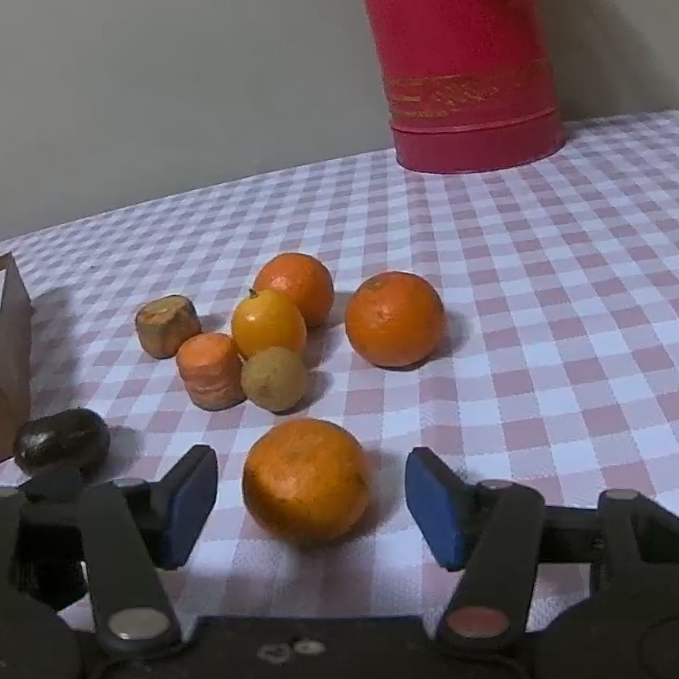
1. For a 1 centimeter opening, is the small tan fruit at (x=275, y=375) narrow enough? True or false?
false
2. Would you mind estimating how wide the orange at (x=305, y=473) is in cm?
3.0 centimeters
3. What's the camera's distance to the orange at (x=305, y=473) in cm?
12.8 centimeters
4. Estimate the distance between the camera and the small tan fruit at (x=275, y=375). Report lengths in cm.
22.0 centimeters
